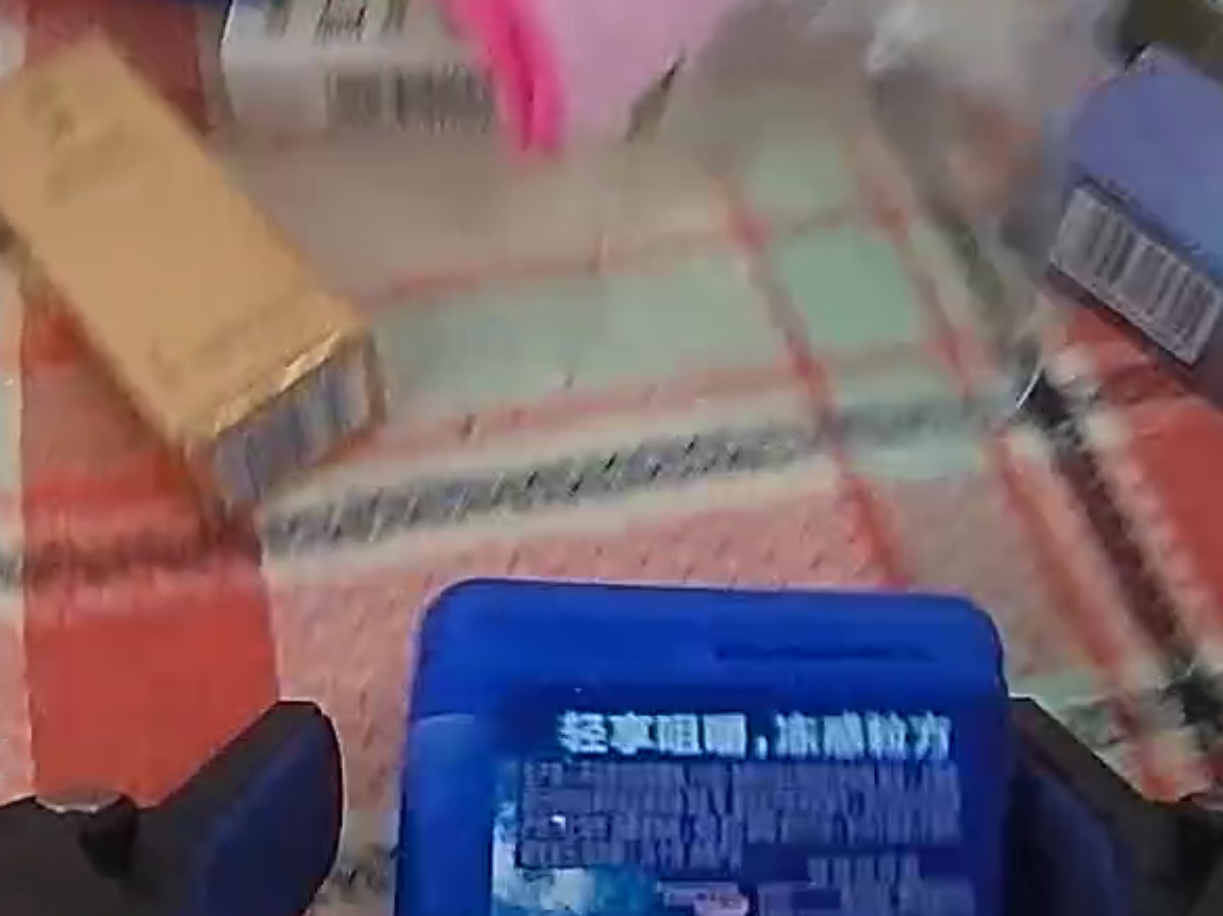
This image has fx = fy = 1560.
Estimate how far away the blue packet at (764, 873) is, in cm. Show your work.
Real span ≈ 4.8 cm
Edges: (399, 866), (1005, 879)
Apparent span = √((1005 - 399)² + (879 - 866)²) = 606 px
Depth = focal length × real span / apparent span = 1560 × 4.8 / 606 = 12.4 cm
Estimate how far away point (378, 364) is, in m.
0.202
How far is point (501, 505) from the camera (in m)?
0.204
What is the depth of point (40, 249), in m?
0.202
